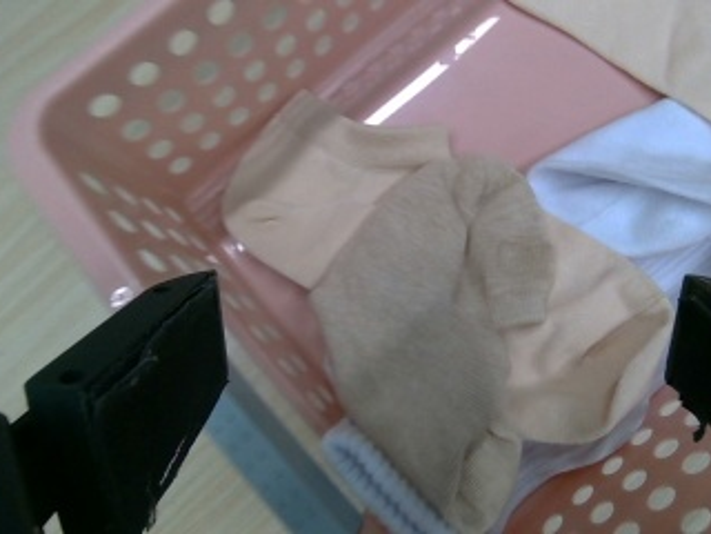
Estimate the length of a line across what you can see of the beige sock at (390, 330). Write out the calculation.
Real size ≈ 7.0 cm
Edge pixels: (320, 317), (506, 353)
Size in pixels = √((506 - 320)² + (353 - 317)²) = 189 px
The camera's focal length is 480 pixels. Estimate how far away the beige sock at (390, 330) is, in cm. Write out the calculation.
Depth = focal length · real size / size in pixels = 480 · 7.0 / 189 = 17.8 cm
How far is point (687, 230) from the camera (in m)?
0.179
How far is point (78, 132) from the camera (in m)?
0.143
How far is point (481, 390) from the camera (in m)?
0.155
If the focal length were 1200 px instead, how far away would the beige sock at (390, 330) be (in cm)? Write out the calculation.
Depth = focal length · real size / size in pixels = 1200 · 7.0 / 189 = 44.4 cm
